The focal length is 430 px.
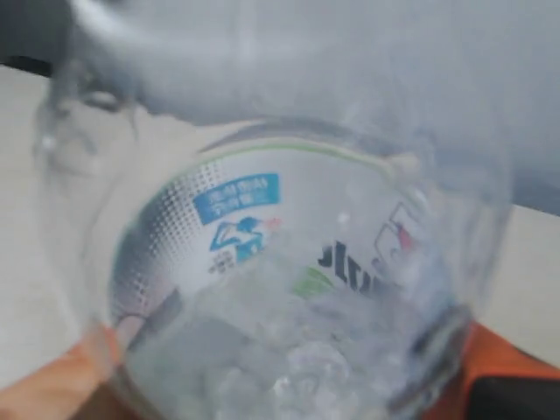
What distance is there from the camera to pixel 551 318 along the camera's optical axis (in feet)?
1.499

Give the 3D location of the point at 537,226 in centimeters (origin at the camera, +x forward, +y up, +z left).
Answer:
(56.2, -4.3, -33.4)

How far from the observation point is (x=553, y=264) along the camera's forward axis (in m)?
0.514

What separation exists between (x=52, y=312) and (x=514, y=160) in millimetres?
601

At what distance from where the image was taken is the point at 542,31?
0.490m

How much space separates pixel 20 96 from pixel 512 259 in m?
0.746

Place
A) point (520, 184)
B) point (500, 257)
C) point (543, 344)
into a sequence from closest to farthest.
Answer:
point (543, 344)
point (500, 257)
point (520, 184)

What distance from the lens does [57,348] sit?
1.257 ft

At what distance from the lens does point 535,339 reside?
1.428 ft

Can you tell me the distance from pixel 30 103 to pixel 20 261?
1.091ft

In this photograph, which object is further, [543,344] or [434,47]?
[434,47]

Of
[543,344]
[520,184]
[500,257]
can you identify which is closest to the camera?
[543,344]

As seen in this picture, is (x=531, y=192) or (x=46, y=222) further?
(x=531, y=192)

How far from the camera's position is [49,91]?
27.57 inches

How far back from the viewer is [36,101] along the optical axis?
0.686 m

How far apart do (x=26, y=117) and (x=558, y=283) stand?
74.0 cm

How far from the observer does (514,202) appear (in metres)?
0.631

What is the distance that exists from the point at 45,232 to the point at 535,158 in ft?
2.062

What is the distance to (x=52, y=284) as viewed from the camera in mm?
432

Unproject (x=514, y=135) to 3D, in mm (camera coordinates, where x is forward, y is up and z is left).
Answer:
(585, 77, -317)

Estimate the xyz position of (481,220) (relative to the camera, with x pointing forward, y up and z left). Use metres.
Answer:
(0.550, -0.035, -0.257)

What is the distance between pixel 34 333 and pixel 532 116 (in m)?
0.614
